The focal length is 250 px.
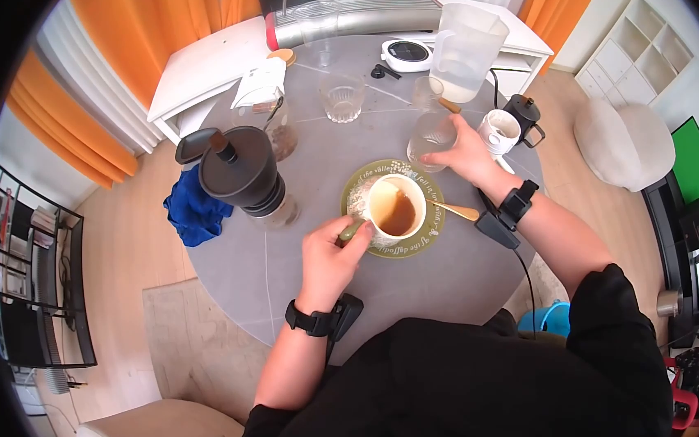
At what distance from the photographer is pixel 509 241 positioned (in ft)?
1.00

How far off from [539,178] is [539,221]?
23.5 cm

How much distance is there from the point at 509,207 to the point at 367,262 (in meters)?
0.23

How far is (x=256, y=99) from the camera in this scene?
48.4 cm

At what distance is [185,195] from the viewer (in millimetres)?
364

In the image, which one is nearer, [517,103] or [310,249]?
[310,249]

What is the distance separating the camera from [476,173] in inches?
12.58

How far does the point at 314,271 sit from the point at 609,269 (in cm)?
37.9

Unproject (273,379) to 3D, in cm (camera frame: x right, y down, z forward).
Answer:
(-11.1, 21.8, 28.8)

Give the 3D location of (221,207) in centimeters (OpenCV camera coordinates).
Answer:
(-23.0, -2.3, 41.4)

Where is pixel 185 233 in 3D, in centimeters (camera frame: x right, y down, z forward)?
(-29.9, 2.2, 39.0)

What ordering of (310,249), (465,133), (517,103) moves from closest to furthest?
(310,249) < (465,133) < (517,103)

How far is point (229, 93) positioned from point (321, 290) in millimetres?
542

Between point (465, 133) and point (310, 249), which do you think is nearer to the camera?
point (310, 249)

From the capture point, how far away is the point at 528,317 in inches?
30.86

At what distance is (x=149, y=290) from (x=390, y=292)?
1.32 m

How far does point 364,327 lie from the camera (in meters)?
0.35

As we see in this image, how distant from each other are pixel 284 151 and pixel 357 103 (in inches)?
6.63

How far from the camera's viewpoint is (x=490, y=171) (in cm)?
30.7

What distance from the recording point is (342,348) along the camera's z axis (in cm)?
34.2

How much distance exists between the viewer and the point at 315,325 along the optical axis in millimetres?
283

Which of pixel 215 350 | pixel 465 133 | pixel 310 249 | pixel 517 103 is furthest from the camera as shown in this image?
pixel 215 350

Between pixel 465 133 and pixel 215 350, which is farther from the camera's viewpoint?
pixel 215 350
